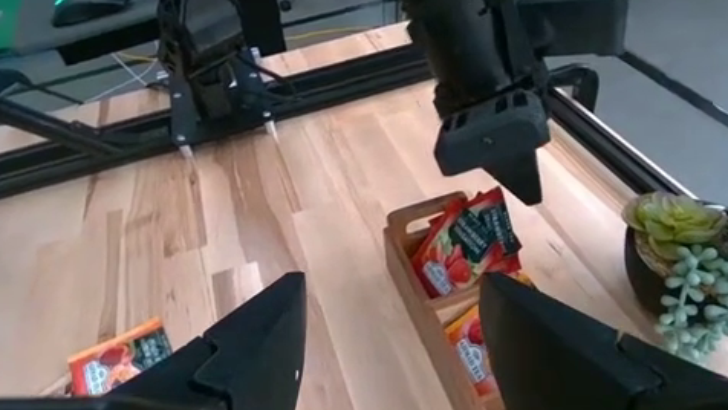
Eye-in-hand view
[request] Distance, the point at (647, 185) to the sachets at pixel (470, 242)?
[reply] The estimated distance from the sachets at pixel (470, 242) to the point at (647, 185) is 21.5 cm.
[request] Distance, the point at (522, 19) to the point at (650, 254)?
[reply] The estimated distance from the point at (650, 254) to the point at (522, 19) is 19.3 cm.
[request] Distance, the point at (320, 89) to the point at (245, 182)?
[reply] The estimated distance from the point at (245, 182) to the point at (320, 89) is 18.1 cm.
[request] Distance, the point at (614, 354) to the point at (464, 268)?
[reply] The estimated distance from the point at (464, 268) to the point at (614, 354) is 30.5 cm.
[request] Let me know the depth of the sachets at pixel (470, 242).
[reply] In camera coordinates, the sachets at pixel (470, 242) has a depth of 36.4 cm.
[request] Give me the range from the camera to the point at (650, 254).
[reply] From the lens, the point at (650, 254) is about 34.8 cm away.
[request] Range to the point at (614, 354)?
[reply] Looking through the camera, the point at (614, 354) is about 6.8 cm away.
